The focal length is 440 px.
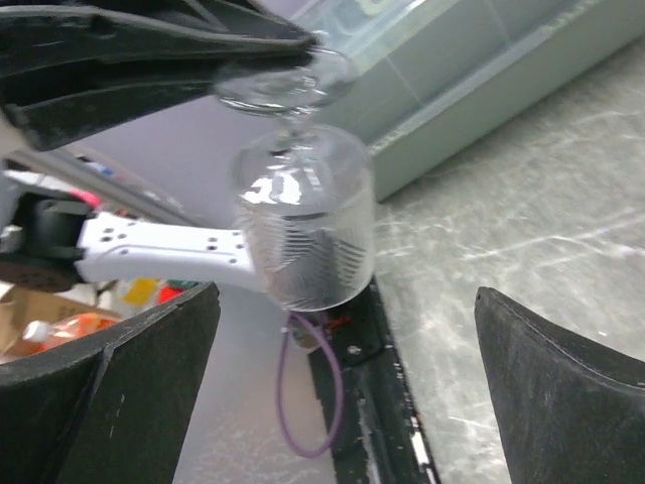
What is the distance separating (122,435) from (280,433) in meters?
0.532

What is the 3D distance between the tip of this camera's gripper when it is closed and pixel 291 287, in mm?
66

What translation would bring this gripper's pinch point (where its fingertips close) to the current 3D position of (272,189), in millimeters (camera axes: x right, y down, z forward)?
(-28, -40, 38)

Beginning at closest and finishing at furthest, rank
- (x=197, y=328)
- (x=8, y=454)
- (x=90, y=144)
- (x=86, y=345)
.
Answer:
(x=8, y=454), (x=86, y=345), (x=197, y=328), (x=90, y=144)

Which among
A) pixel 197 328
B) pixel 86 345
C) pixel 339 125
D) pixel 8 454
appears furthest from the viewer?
pixel 339 125

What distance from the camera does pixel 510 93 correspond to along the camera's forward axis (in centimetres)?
49.4

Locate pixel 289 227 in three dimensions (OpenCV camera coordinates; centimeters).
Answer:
(-1.3, -0.6, 18.7)

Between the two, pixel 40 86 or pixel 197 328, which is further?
pixel 40 86

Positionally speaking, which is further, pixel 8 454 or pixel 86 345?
pixel 86 345

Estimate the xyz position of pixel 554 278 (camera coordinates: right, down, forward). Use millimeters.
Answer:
(241, 38, 433)

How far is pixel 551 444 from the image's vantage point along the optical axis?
0.085 m

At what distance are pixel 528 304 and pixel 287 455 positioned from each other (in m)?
0.354

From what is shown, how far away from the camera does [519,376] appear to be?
0.336 ft

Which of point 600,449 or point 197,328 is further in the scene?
point 197,328

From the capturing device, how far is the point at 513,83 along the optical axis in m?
0.478

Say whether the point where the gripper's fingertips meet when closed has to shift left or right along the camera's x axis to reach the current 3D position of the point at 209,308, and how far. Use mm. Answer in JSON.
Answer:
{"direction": "left", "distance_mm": 45}

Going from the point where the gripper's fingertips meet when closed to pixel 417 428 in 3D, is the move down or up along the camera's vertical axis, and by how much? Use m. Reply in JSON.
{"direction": "down", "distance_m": 0.184}

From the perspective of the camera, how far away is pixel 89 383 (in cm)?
8.4

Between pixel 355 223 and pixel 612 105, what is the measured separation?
43.6 cm

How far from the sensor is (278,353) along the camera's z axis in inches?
25.37

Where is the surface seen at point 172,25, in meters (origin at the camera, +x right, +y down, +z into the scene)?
(-0.059, -0.086, 0.179)

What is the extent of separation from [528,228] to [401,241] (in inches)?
6.64

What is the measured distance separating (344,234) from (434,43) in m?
0.337

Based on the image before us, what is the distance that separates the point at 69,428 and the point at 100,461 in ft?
0.044

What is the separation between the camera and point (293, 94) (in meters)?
0.179

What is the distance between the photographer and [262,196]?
0.188m

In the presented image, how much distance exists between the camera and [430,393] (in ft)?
1.548
